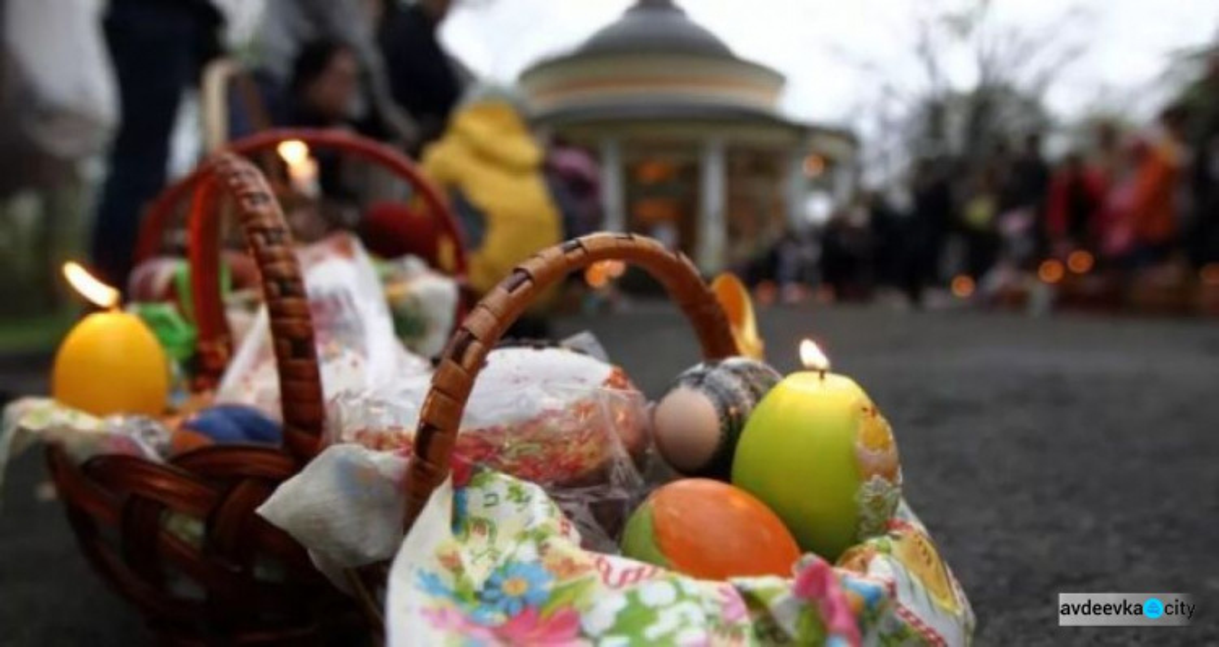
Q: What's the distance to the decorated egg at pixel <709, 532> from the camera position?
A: Roughly 65.9 centimetres.
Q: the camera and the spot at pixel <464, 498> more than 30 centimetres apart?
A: Yes.
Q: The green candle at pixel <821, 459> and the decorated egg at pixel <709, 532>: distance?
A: Roughly 6.2 centimetres.
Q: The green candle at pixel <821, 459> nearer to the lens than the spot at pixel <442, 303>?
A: Yes.
